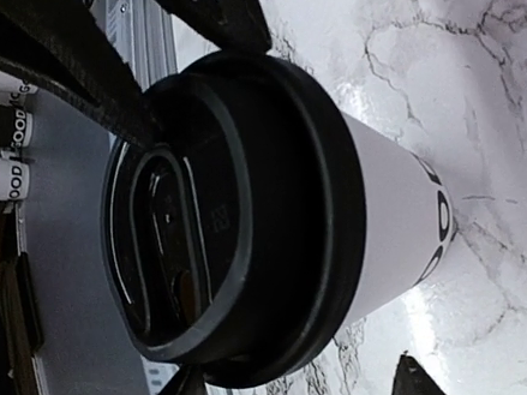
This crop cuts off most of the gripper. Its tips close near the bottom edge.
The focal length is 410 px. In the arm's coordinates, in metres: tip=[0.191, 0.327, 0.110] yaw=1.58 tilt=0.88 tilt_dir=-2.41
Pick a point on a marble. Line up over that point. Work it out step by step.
Marble: pixel (517, 58)
Spot straight below the gripper: (436, 314)
Offset right in the image ~ 0.047 m
Offset up in the image ~ 0.109 m
Image right, in the arm's axes = (cos(yaw), sin(yaw)) = (cos(1.58), sin(1.58)) = (-0.009, 1.000)
Image up, in the arm's axes = (-sin(yaw), cos(yaw)) = (-1.000, -0.009)
Move = offset right * image right + offset up * image up = 0.047 * (-0.009, 1.000) + 0.109 * (-1.000, -0.009) = (-0.109, 0.046) m
New position = tip + move = (0.191, 0.327) + (-0.109, 0.046) = (0.082, 0.373) m
Length of the move = sqrt((-0.109)**2 + 0.046**2) = 0.118 m
Lined up before the move (within 0.02 m)? 0.118 >= 0.02, so no
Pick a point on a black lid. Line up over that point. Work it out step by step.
Black lid: pixel (220, 222)
Spot straight below the gripper: (436, 314)
Offset right in the image ~ -0.002 m
Offset up in the image ~ 0.039 m
Image right, in the arm's axes = (cos(yaw), sin(yaw)) = (cos(1.58), sin(1.58)) = (-0.009, 1.000)
Image up, in the arm's axes = (-sin(yaw), cos(yaw)) = (-1.000, -0.009)
Move = offset right * image right + offset up * image up = -0.002 * (-0.009, 1.000) + 0.039 * (-1.000, -0.009) = (-0.039, -0.002) m
New position = tip + move = (0.191, 0.327) + (-0.039, -0.002) = (0.152, 0.325) m
Length of the move = sqrt((-0.039)**2 + (-0.002)**2) = 0.039 m
Lined up before the move (within 0.02 m)? 0.039 >= 0.02, so no
